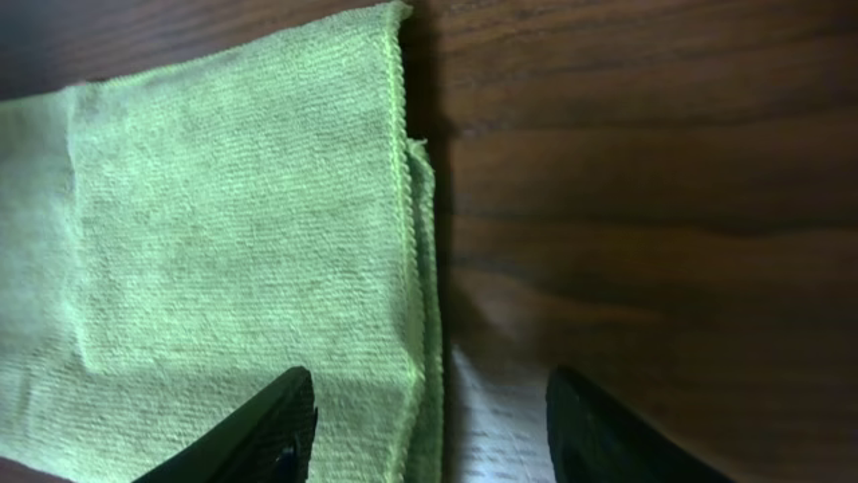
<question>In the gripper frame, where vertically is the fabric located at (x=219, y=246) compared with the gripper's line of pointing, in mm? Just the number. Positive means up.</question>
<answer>6</answer>
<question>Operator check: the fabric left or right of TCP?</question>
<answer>left</answer>
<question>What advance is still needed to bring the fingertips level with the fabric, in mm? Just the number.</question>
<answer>64</answer>
